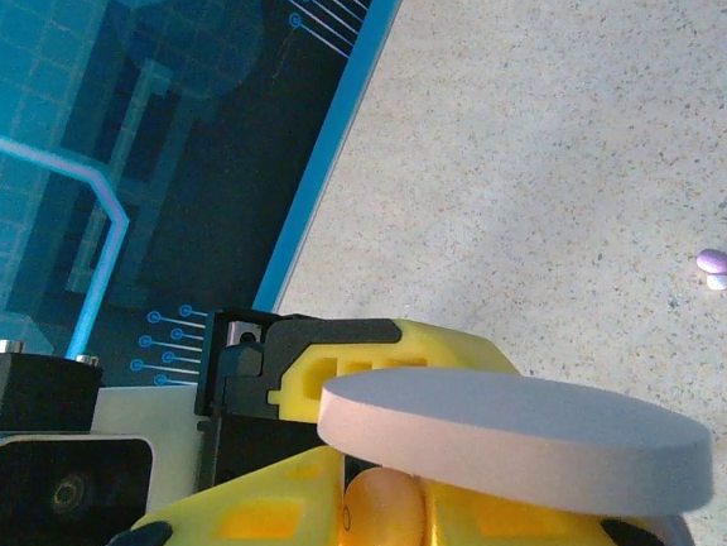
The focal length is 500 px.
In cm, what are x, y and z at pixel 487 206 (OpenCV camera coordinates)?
(11.9, -6.3, 47.2)

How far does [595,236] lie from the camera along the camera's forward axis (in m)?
0.386

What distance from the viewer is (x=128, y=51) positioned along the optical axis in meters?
0.582

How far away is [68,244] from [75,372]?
57.3 cm

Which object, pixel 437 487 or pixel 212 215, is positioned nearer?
pixel 437 487

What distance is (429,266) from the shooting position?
1.666 ft

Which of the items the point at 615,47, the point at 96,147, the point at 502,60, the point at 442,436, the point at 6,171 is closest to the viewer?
the point at 442,436

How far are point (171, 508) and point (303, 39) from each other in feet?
2.381

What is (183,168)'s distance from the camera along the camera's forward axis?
655 mm

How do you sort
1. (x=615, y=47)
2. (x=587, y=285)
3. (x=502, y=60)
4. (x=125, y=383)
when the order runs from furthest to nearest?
(x=125, y=383), (x=502, y=60), (x=615, y=47), (x=587, y=285)

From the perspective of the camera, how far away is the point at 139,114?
1.993 feet

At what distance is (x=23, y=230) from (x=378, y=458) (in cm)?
64.6

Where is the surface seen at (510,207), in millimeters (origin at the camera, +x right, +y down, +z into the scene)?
(135, -59, 452)

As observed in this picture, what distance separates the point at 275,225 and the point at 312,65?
0.777 feet

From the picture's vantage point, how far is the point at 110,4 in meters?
0.559

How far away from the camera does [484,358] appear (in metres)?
0.116

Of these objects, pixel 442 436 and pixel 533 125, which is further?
pixel 533 125

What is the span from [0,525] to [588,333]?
0.367m

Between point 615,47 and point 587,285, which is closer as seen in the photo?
point 587,285

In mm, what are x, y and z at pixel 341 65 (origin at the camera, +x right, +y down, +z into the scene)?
(-32, -308, 740)

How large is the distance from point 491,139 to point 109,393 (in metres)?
0.437

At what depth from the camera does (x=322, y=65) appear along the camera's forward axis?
72.3 centimetres

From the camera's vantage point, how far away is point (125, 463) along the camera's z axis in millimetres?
112
